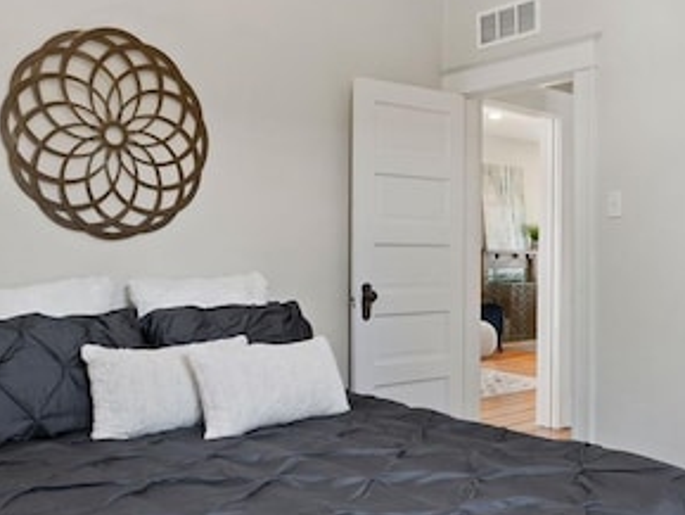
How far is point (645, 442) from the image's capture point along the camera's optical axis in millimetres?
3240

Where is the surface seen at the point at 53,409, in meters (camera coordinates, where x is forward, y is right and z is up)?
(2.24, -0.86, -0.45)

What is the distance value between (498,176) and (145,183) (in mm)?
7220

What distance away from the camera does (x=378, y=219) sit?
146 inches

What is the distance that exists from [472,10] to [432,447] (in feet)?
9.24

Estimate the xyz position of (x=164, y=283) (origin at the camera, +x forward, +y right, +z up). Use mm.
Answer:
(2957, -699, -104)

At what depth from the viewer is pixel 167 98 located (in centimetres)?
318

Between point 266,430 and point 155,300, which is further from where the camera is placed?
point 155,300

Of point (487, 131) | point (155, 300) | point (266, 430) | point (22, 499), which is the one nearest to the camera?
point (22, 499)

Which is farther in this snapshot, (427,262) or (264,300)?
(427,262)

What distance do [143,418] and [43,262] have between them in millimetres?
960

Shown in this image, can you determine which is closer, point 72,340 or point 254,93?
point 72,340

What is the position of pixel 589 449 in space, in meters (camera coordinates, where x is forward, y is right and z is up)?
(1.99, 0.68, -0.53)

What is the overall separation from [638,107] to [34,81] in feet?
8.29

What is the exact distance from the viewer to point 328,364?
8.25 ft

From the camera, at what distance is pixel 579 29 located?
3499 mm

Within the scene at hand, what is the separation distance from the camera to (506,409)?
17.6 feet

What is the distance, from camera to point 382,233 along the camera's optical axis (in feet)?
12.2

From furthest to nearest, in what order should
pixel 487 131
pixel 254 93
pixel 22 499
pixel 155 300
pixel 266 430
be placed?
pixel 487 131 > pixel 254 93 > pixel 155 300 > pixel 266 430 > pixel 22 499

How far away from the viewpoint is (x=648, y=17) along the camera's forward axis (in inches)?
127

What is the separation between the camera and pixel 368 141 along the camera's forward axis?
3.65 meters

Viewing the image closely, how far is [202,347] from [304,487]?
2.73ft

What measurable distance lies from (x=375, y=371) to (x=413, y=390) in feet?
0.95
